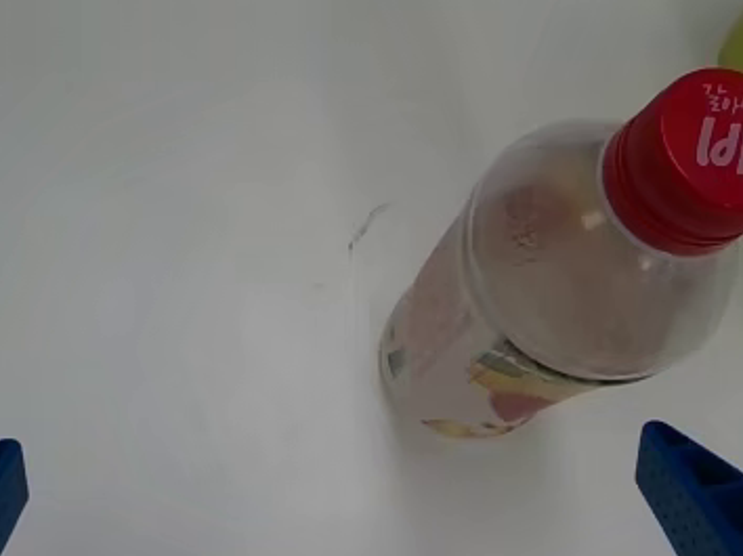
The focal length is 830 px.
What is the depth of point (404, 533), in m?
0.309
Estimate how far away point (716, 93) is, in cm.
15.2
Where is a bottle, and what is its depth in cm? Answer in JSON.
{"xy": [567, 261], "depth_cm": 18.1}
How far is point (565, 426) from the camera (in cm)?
33.3
